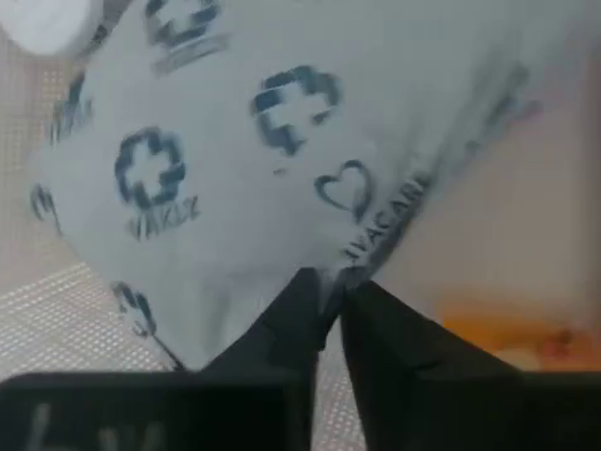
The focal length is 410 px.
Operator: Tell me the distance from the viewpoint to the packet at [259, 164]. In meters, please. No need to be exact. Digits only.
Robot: 0.13
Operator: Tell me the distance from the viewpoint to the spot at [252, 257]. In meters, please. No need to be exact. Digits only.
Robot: 0.13
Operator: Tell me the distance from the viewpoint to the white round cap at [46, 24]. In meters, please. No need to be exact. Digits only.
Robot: 0.15
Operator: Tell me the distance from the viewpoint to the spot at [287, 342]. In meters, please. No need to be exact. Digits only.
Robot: 0.07
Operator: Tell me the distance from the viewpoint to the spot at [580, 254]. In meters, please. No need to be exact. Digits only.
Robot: 0.18
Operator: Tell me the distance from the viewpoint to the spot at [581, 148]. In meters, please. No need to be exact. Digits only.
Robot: 0.17
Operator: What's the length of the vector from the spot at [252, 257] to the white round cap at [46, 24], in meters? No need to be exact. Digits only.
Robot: 0.13
